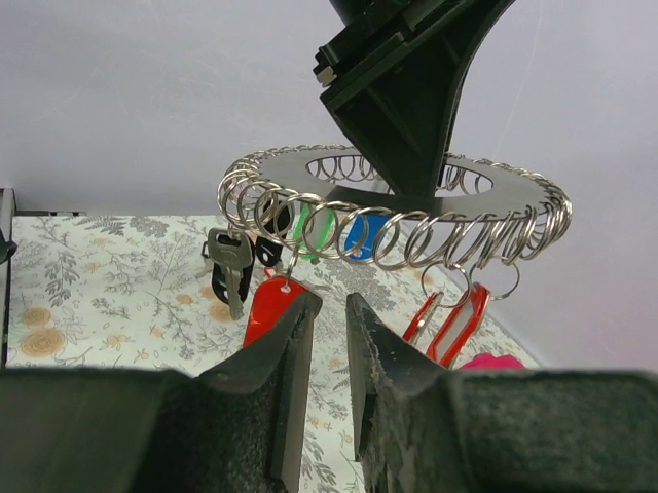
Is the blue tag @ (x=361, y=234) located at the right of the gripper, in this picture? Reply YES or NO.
YES
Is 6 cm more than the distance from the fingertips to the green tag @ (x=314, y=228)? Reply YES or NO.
YES
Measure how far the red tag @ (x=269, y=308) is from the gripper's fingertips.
approximately 23 mm
